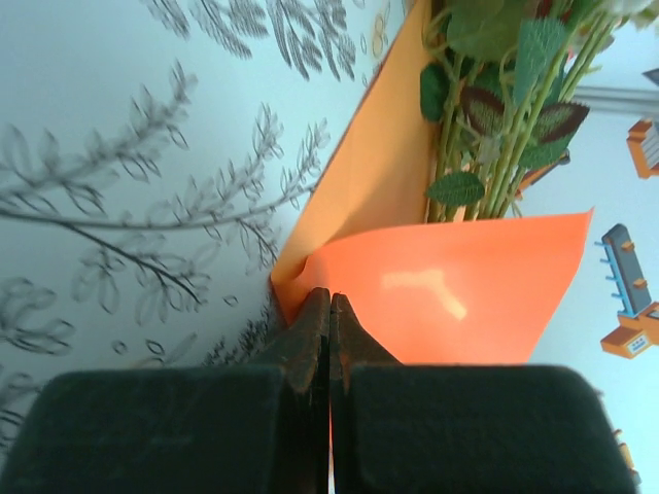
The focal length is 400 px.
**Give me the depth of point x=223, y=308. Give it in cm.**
10.5 centimeters

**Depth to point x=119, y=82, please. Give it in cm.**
6.6 centimeters

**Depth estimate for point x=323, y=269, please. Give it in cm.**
14.6 centimeters

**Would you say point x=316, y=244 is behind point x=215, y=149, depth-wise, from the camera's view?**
yes

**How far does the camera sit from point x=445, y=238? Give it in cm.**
18.3 centimeters

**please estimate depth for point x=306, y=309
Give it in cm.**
12.0 centimeters

